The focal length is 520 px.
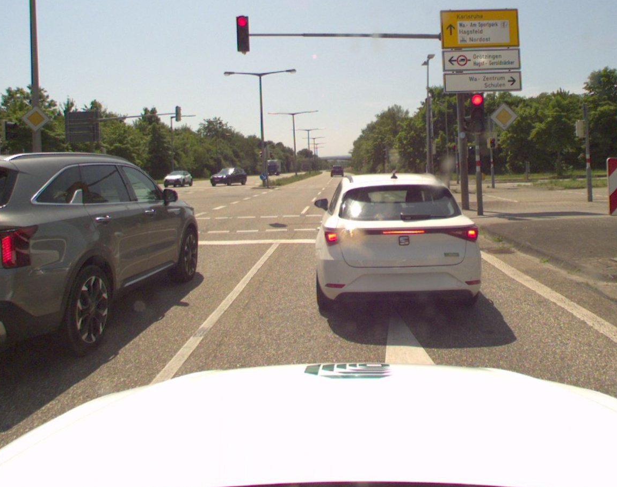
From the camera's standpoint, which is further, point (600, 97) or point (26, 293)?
point (600, 97)

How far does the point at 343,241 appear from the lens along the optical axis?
16.5 ft

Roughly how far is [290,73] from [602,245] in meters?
34.8

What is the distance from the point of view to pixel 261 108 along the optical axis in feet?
131

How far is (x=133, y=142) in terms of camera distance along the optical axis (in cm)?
6805

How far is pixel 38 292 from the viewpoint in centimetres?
392

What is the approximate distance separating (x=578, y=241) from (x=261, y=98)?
112ft

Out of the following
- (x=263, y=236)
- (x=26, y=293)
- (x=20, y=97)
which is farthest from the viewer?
(x=20, y=97)

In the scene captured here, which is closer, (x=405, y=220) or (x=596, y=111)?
(x=405, y=220)

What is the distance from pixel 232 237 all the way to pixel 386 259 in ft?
24.1

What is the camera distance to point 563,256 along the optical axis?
24.0 feet

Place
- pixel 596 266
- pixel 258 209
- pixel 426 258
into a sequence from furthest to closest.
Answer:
pixel 258 209
pixel 596 266
pixel 426 258

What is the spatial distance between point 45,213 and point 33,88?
229 ft

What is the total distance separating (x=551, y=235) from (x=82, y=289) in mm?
7977

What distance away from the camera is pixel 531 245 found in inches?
342

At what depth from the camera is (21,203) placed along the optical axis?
13.0 ft

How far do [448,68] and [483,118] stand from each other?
282 cm

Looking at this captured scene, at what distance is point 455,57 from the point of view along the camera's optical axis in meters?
16.0

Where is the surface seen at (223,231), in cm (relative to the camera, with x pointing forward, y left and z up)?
(1298, 203, 34)

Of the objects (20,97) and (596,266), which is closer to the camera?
(596,266)

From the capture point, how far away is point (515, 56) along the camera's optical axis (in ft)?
52.4

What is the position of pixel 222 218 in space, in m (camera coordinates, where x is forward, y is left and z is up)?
(16.69, 2.66, 0.85)

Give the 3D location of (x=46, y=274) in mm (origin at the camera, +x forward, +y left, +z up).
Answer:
(4048, 1914, -205)
